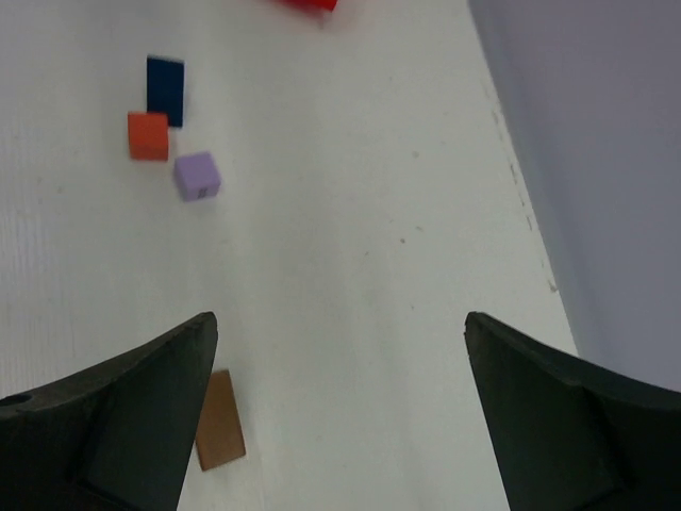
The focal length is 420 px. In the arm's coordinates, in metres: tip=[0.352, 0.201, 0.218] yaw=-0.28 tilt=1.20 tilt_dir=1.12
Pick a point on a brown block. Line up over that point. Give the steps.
Brown block: pixel (220, 419)
Where the gripper would land: (238, 352)
Gap right in the picture ≈ -0.016 m
Gap up in the picture ≈ -0.049 m
Picture right, in the arm's axes = (cos(yaw), sin(yaw)) = (cos(-0.28), sin(-0.28)) = (0.961, -0.276)
Picture up, in the arm's axes = (-sin(yaw), cos(yaw)) = (0.276, 0.961)
Move = gap right × picture right + gap up × picture up = -0.016 × (0.961, -0.276) + (-0.049) × (0.276, 0.961) = (-0.029, -0.043) m
New position = tip + move = (0.352, 0.201) + (-0.029, -0.043) = (0.323, 0.158) m
Distance to move = √((-0.029)² + (-0.043)²) = 0.052 m
Lined up already (within 0.02 m)? 0.052 ≥ 0.02, so no
